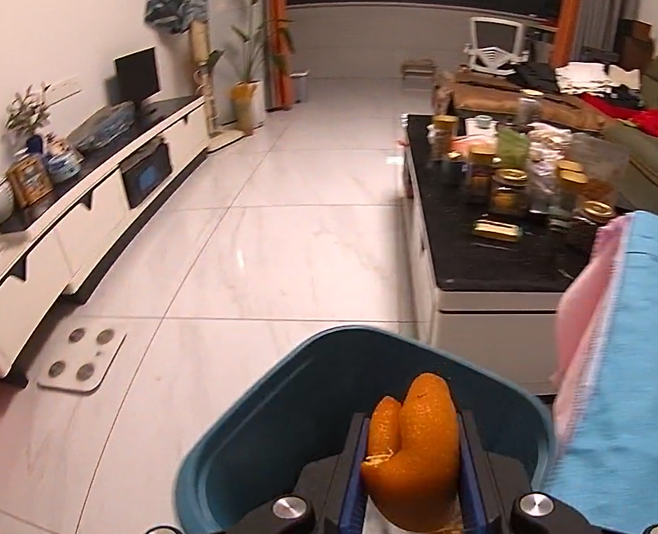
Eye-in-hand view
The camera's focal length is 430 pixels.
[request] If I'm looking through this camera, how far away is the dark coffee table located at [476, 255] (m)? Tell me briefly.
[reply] Estimated at 0.87 meters.
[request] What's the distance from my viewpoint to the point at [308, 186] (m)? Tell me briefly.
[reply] Looks like 2.21 meters.
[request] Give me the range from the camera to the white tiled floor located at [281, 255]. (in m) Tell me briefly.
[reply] About 1.66 meters.
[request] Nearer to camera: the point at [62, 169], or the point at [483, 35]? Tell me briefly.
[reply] The point at [62, 169], by the look of it.
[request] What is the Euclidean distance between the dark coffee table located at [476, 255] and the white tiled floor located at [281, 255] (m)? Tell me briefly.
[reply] approx 0.93 meters
